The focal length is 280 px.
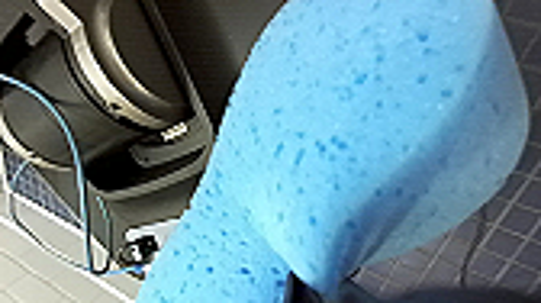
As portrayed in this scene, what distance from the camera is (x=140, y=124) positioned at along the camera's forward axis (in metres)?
0.228

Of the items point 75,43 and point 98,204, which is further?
point 98,204

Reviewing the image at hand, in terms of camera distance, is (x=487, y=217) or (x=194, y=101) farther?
(x=487, y=217)

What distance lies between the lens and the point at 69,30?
0.191 metres

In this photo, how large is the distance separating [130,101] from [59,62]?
0.188 feet

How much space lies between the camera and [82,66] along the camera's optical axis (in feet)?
0.643

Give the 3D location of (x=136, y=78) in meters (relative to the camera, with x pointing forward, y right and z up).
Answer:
(0.208, -0.093, 0.056)

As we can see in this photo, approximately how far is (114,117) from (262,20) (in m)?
0.139

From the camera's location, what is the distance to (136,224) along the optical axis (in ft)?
1.167

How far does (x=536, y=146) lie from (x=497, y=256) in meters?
0.209

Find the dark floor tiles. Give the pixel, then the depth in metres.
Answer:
(500, 243), 0.496 metres

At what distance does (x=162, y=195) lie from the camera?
322 millimetres

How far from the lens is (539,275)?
0.489m

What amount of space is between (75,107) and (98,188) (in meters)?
0.142

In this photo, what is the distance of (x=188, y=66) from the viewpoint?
0.241m

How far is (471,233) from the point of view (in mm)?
509

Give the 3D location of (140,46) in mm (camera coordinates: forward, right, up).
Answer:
(217, -95, 83)

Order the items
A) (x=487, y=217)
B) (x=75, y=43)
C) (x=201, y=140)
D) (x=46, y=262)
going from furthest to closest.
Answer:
(x=46, y=262), (x=487, y=217), (x=201, y=140), (x=75, y=43)
